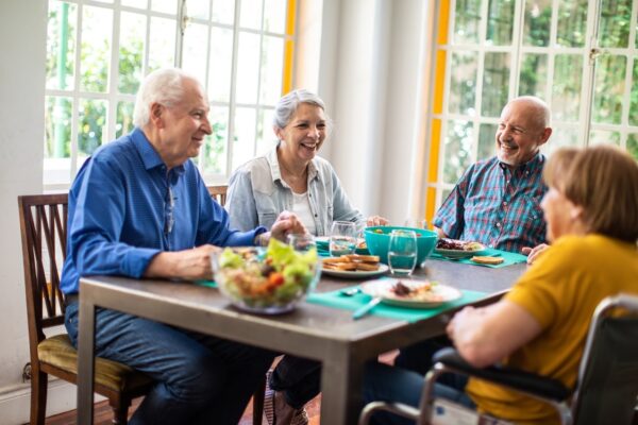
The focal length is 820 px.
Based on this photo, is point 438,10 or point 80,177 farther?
point 438,10

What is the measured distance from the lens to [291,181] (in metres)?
3.22

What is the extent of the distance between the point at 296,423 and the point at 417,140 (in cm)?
223

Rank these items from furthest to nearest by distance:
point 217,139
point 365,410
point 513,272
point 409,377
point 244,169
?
point 217,139 > point 244,169 > point 513,272 > point 409,377 > point 365,410

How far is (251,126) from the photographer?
4.29m

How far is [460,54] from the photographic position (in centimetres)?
459

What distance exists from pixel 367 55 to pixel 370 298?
2.69 m

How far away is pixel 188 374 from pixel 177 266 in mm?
318

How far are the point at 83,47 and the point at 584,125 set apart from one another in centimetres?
249

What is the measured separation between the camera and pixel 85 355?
2.08 metres

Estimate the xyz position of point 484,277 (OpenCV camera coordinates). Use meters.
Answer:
(0.49, 0.19, 2.41)

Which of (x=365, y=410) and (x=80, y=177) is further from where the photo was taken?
(x=80, y=177)

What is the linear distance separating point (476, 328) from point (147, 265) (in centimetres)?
84

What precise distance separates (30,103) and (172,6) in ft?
3.23

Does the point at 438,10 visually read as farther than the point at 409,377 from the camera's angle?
Yes

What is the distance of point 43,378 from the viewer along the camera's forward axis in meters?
2.45

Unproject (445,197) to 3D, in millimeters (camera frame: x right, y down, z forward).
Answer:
(720, -88, 4691)

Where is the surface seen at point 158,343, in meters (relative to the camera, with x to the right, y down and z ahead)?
(-0.43, 0.35, 2.20)

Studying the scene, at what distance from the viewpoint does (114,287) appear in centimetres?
196

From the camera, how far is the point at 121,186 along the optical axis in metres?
2.34

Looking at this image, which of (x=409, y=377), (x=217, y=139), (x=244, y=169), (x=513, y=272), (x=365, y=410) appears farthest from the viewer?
(x=217, y=139)

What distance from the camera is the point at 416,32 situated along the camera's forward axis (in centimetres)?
456

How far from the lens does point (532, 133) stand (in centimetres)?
332
